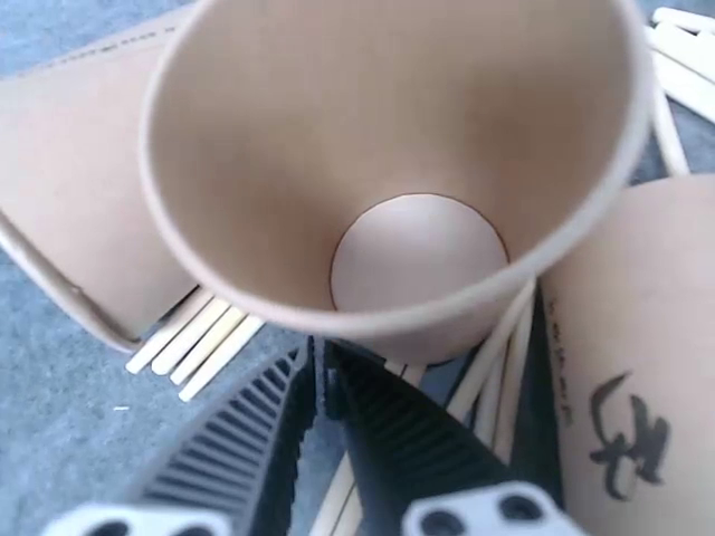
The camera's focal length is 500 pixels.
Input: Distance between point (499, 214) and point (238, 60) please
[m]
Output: about 0.081 m
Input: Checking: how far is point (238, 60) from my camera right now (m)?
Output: about 0.090 m
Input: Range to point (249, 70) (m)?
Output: about 0.093 m
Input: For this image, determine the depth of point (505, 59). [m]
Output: about 0.092 m
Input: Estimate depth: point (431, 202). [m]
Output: about 0.156 m
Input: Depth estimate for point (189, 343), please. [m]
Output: about 0.152 m
